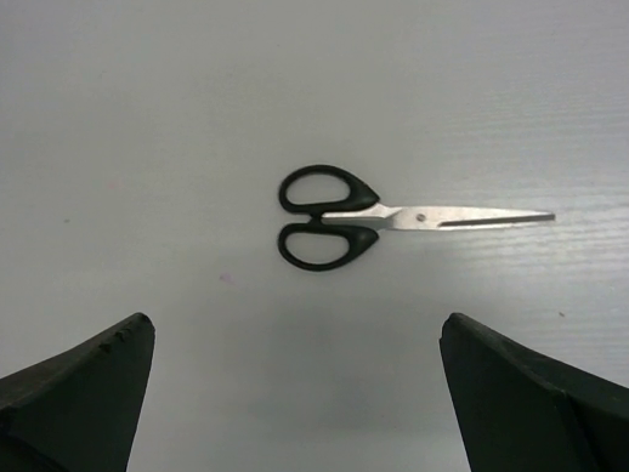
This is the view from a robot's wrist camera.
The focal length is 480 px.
Seen from the camera, the point at (157,126) lies at a depth of 32.7 centimetres.
Seen from the camera, the point at (591,78) lies at a depth of 26.2 centimetres.
Seen from the camera, the point at (483,228) lies at a depth of 27.2 centimetres.
Seen from the camera, the point at (181,415) lies at a depth of 31.3 centimetres.
